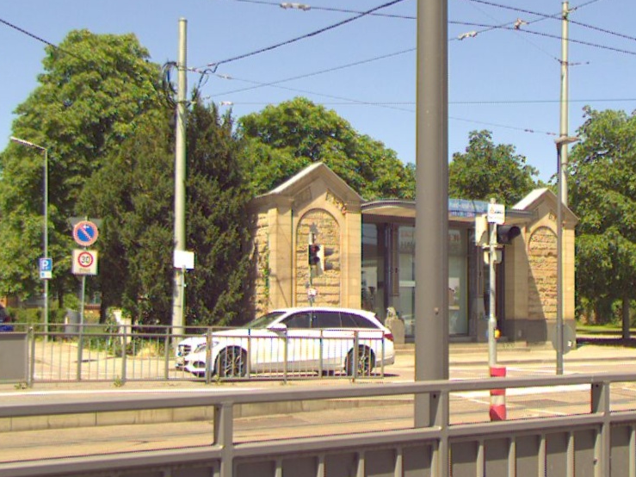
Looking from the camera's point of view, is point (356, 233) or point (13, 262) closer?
point (356, 233)

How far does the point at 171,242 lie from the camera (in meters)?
23.3

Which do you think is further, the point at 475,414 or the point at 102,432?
the point at 475,414

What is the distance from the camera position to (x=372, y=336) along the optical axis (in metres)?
17.8

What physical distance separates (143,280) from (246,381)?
1042 cm

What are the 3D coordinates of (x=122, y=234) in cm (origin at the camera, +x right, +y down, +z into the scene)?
(-535, -8, 2326)

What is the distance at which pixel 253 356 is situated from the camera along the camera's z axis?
16.6 m

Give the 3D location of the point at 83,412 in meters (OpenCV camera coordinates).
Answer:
(-2.89, 2.06, 10.36)

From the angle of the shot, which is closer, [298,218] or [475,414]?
[475,414]

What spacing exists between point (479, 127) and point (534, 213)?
1351 centimetres

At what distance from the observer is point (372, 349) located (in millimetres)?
17819

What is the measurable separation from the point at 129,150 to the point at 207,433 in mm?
17570

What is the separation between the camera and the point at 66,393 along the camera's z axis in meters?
10.4

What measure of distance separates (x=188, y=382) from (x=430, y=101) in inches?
421

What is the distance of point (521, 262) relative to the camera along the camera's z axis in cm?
2889

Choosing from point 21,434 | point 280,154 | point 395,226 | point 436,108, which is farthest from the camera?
point 280,154

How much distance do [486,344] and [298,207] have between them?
7666 mm

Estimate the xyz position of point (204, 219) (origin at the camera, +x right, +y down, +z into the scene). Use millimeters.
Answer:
(-3178, -495, 23831)

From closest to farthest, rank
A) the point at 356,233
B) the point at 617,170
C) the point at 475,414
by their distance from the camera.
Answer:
the point at 475,414 < the point at 356,233 < the point at 617,170

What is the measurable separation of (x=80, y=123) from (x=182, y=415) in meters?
29.0

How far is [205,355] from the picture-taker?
54.9ft

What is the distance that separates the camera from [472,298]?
91.1 ft

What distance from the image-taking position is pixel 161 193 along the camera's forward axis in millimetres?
24515
